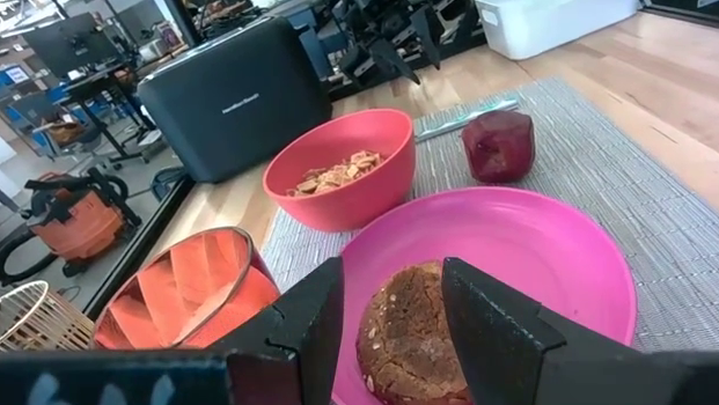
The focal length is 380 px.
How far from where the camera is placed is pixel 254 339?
6.1 cm

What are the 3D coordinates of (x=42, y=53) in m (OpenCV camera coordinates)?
(-3.342, -1.566, 3.929)

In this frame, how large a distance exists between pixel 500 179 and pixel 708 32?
1.063ft

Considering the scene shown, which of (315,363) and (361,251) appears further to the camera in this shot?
(361,251)

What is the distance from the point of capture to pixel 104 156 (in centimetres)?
473.6

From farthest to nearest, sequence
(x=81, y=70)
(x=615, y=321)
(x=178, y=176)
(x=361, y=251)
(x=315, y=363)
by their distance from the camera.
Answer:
(x=81, y=70)
(x=178, y=176)
(x=361, y=251)
(x=615, y=321)
(x=315, y=363)

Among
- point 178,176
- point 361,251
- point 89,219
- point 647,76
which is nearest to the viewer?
point 361,251

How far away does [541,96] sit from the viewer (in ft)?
1.43

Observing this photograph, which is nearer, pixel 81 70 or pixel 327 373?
pixel 327 373

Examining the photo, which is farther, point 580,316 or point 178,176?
point 178,176

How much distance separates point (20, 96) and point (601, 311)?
5717mm

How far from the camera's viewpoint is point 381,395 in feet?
0.68

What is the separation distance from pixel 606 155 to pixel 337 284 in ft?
1.05

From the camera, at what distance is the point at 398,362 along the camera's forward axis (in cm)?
21.5

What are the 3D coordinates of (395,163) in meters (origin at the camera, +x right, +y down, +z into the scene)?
(0.029, -0.031, 0.306)

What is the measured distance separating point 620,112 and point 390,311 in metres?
0.30

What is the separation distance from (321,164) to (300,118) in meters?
0.18

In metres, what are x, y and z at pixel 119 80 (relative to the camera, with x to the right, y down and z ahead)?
(-2.797, -1.424, 4.351)

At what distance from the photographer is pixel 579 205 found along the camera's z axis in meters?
0.28

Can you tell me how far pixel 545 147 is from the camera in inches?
14.05

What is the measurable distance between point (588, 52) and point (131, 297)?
56.3 centimetres

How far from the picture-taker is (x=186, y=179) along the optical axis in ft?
2.05

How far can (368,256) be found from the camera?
1.004 feet
